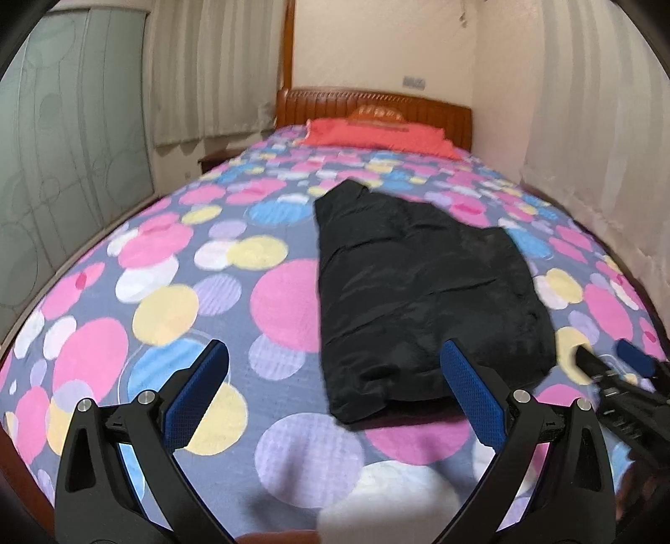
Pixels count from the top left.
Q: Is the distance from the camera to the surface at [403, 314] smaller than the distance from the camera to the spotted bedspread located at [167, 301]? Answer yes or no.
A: yes
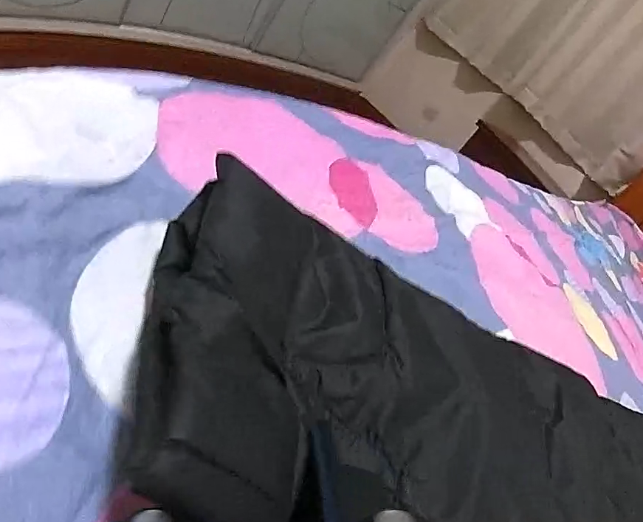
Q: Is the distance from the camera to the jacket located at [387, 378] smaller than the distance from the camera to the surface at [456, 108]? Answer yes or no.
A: yes
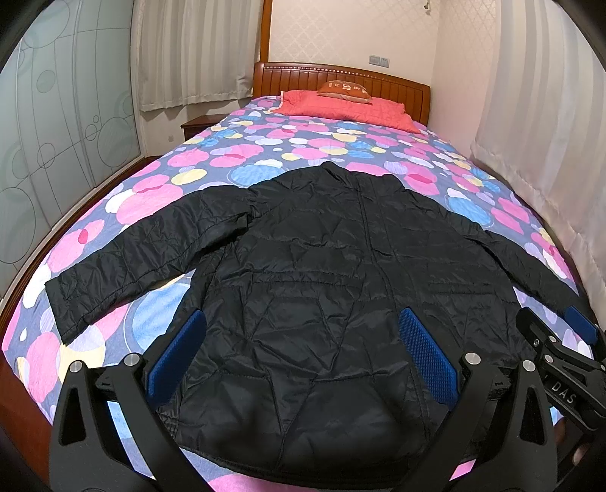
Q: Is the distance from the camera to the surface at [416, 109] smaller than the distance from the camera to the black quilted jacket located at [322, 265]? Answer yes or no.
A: no
